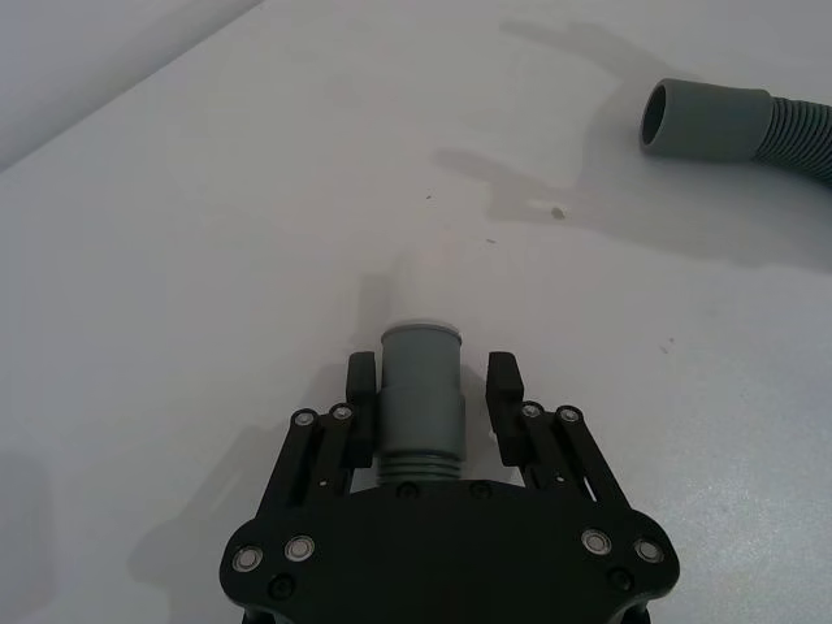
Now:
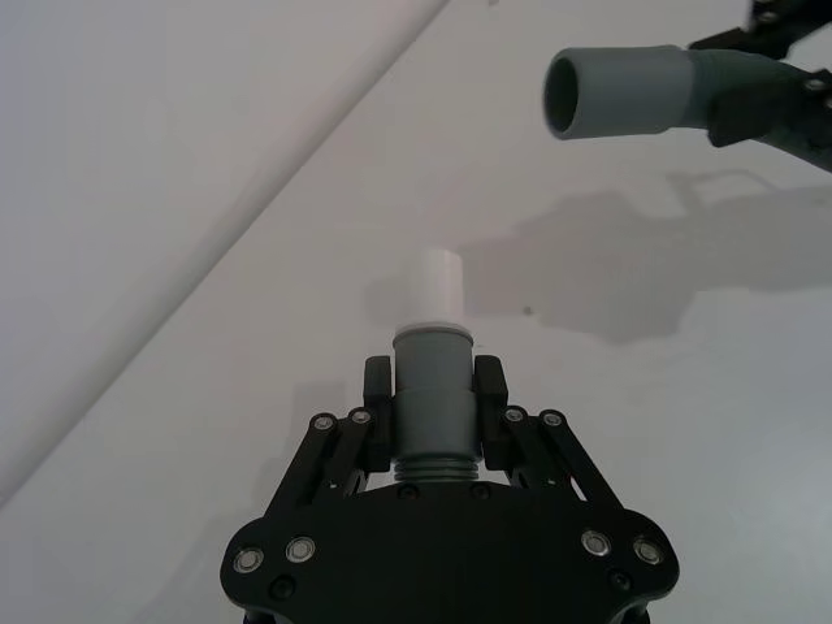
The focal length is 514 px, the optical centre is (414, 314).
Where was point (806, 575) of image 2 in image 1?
[810, 566]
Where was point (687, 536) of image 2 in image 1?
[687, 505]
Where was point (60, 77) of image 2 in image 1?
out of view
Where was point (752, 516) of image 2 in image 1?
[761, 493]
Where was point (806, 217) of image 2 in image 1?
out of view
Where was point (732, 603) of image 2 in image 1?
[727, 587]
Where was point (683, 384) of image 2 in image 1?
[706, 333]
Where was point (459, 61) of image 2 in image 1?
out of view
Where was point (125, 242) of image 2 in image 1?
[36, 31]
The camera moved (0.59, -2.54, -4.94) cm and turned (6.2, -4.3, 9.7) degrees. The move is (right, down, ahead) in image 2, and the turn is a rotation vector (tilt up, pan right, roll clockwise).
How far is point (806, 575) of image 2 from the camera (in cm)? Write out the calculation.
Match in image 1: (810, 566)
Lens distortion: small
With the camera's turn undone = (810, 566) rotated by (-6.2, 4.3, -9.7) degrees = (949, 575)
Shift in x = 949 - 806 = 143 px
Pixels from centre = 949 - 414 = 535 px
Depth = (focal length * move right - pixels from centre * move ahead) / shift = (514 * 0.59 - 535 * (-4.94)) / 143 = (303.26 - (-2642.9)) / 143 = 2946.16 / 143 = 20.6 cm
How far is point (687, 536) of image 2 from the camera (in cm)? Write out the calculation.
Match in image 1: (687, 505)
Lens distortion: small
With the camera's turn undone = (687, 505) rotated by (-6.2, 4.3, -9.7) degrees = (789, 524)
Shift in x = 789 - 687 = 102 px
Pixels from centre = 789 - 414 = 375 px
Depth = (focal length * move right - pixels from centre * move ahead) / shift = (514 * 0.59 - 375 * (-4.94)) / 102 = (303.26 - (-1852.5)) / 102 = 2155.76 / 102 = 21.1 cm
